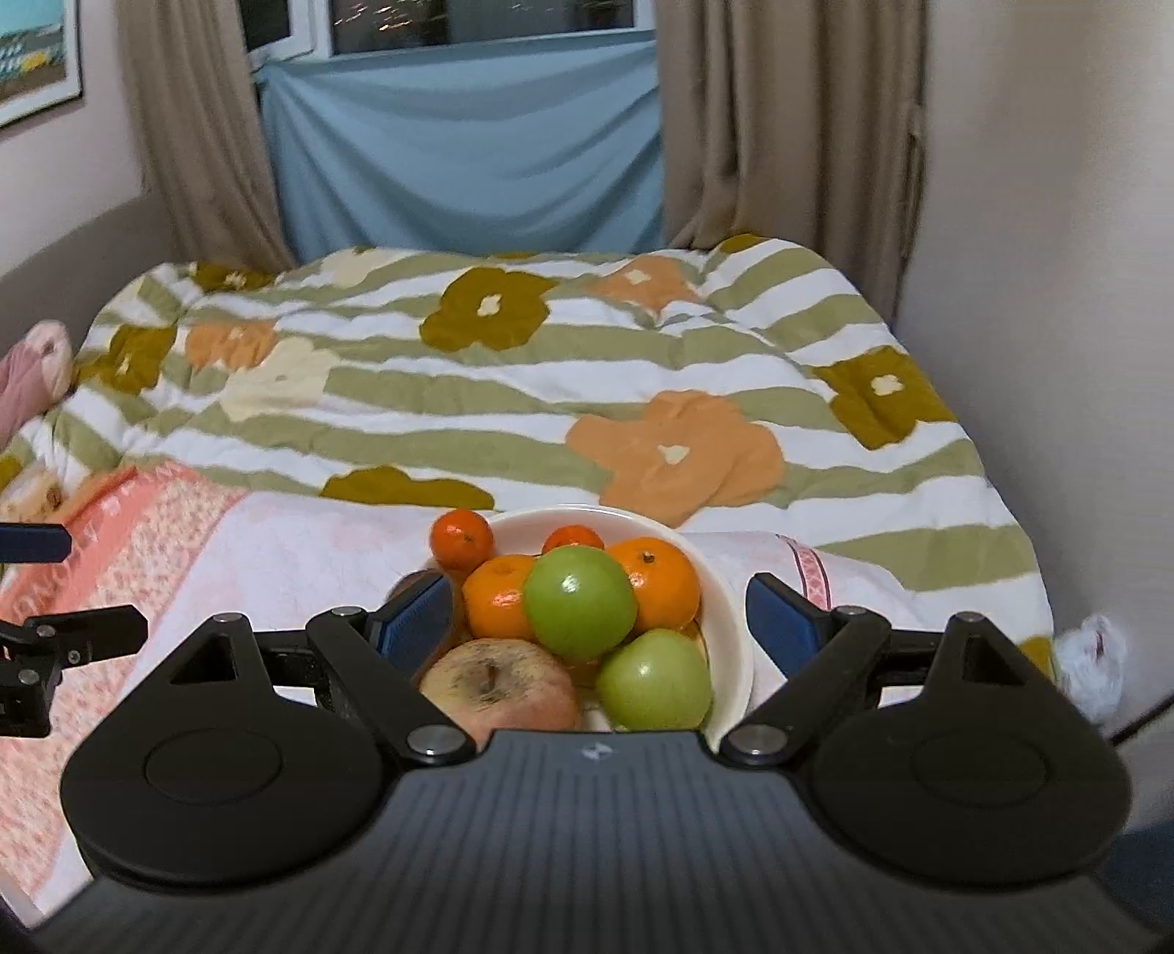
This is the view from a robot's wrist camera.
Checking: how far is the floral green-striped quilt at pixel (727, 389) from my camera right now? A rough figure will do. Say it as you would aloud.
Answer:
seventy-seven centimetres
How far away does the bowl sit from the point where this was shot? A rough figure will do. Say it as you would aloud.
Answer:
thirty-four centimetres
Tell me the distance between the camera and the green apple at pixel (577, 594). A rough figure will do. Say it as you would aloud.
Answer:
twenty-three centimetres
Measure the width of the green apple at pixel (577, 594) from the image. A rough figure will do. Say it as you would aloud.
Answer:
five centimetres
